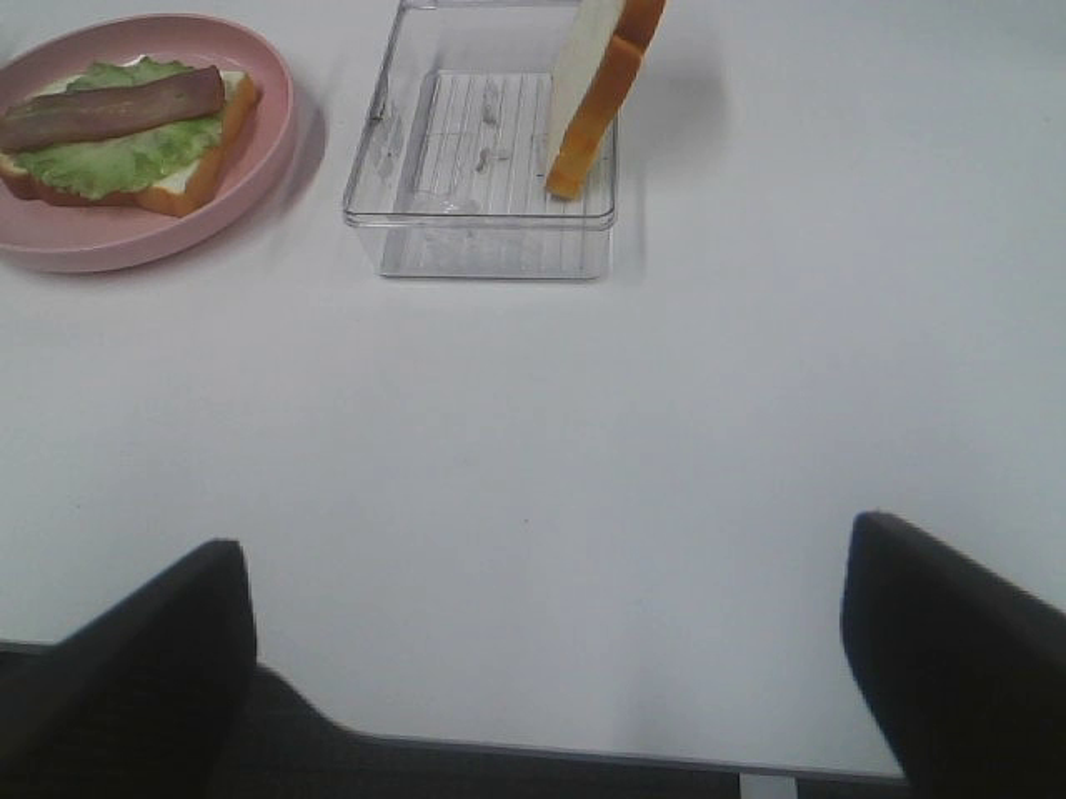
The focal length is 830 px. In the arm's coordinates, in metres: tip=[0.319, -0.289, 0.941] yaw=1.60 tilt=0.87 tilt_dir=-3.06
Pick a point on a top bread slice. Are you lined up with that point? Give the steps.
Top bread slice: pixel (590, 100)
Going straight down, the gripper lands at: (554, 730)
Error right in the image: about 0.024 m
Error up in the image: about 0.276 m
Image right, in the arm's axes = (cos(yaw), sin(yaw)) = (cos(1.60), sin(1.60)) = (-0.029, 1.000)
Image up, in the arm's axes = (-sin(yaw), cos(yaw)) = (-1.000, -0.029)
Move = error right * image right + error up * image up = 0.024 * (-0.029, 1.000) + 0.276 * (-1.000, -0.029) = (-0.277, 0.016) m
New position = tip + move = (0.319, -0.289) + (-0.277, 0.016) = (0.042, -0.273) m
Distance to move = sqrt((-0.277)^2 + 0.016^2) = 0.277 m
Lined up (within 0.02 m)? 0.277 >= 0.02, so no
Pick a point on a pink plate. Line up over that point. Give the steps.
Pink plate: pixel (277, 150)
Going straight down, the gripper lands at: (554, 730)
Error right in the image: about -0.144 m
Error up in the image: about 0.292 m
Image right, in the arm's axes = (cos(yaw), sin(yaw)) = (cos(1.60), sin(1.60)) = (-0.029, 1.000)
Image up, in the arm's axes = (-sin(yaw), cos(yaw)) = (-1.000, -0.029)
Move = error right * image right + error up * image up = -0.144 * (-0.029, 1.000) + 0.292 * (-1.000, -0.029) = (-0.288, -0.152) m
New position = tip + move = (0.319, -0.289) + (-0.288, -0.152) = (0.031, -0.441) m
Distance to move = sqrt((-0.288)^2 + (-0.152)^2) = 0.326 m
Already lined up (within 0.02 m)? 0.326 >= 0.02, so no
